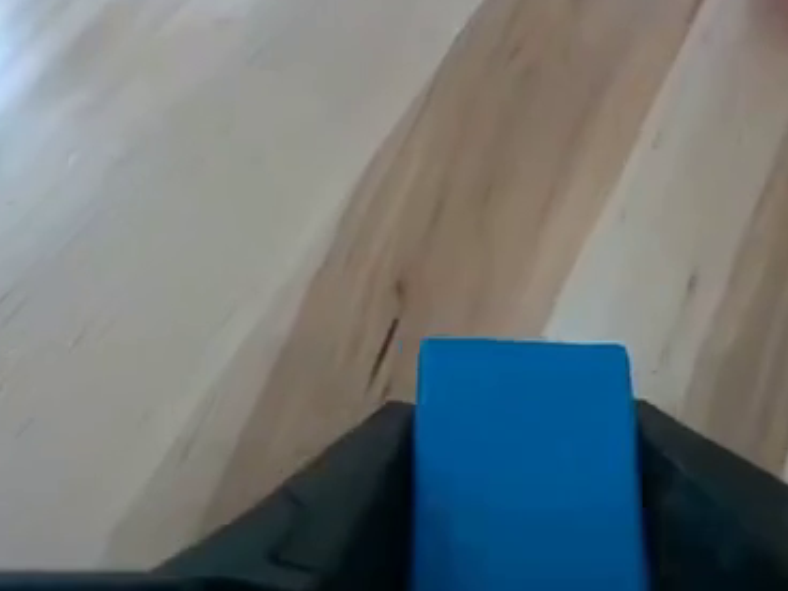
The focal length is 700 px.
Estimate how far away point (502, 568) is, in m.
0.09
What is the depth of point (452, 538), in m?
0.09
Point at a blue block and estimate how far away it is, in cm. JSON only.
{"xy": [527, 487], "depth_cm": 8.9}
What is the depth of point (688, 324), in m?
0.12
